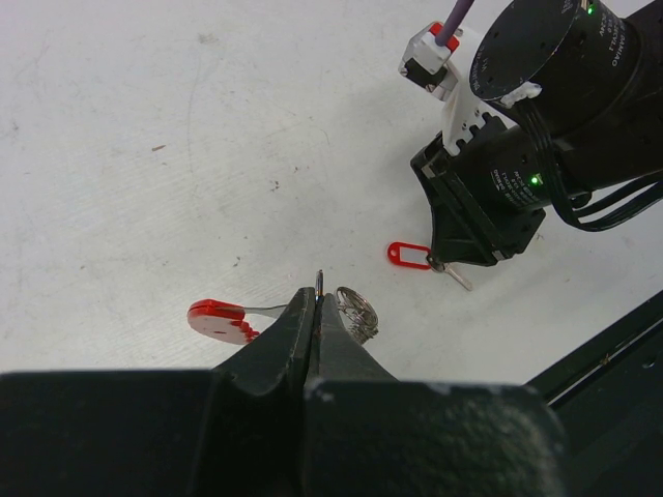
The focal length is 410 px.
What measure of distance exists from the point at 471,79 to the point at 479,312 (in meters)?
0.229

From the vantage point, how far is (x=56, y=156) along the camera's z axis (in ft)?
1.173

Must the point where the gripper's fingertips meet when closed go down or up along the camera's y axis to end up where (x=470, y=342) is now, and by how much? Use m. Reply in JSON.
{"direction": "down", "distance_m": 0.063}

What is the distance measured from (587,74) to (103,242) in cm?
35.5

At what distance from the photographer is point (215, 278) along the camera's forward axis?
35.0 centimetres

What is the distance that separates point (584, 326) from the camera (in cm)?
38.8

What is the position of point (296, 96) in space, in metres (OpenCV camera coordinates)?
(-0.033, -0.156, 0.407)

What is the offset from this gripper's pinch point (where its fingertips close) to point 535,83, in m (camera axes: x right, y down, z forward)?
(0.095, -0.092, 0.028)

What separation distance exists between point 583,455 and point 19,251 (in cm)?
51.4

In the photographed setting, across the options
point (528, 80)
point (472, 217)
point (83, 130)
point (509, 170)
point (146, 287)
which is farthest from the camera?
point (83, 130)

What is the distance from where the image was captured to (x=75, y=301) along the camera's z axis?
0.329 metres

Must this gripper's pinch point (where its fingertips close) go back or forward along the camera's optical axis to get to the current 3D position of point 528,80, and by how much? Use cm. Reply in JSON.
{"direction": "forward", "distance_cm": 2.7}

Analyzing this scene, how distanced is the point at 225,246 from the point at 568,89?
27.5 cm

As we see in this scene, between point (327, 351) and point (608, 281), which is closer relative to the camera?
point (327, 351)

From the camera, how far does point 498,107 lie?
200mm

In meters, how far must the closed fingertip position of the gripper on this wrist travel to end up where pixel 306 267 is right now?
0.214

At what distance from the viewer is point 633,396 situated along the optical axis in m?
0.377

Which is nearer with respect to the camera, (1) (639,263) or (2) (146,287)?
(2) (146,287)

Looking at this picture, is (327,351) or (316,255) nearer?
(327,351)

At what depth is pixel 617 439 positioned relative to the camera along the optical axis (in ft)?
1.191

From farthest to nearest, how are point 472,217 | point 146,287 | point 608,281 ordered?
point 608,281 → point 146,287 → point 472,217

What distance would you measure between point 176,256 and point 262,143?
13.3 centimetres

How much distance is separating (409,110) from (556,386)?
0.303m

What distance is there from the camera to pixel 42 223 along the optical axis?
342mm

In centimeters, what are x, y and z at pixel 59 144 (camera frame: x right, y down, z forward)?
(-24.2, -9.7, 36.1)

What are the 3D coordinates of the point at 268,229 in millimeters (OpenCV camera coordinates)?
(-54, -21, 367)

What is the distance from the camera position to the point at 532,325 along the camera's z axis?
38.0 centimetres
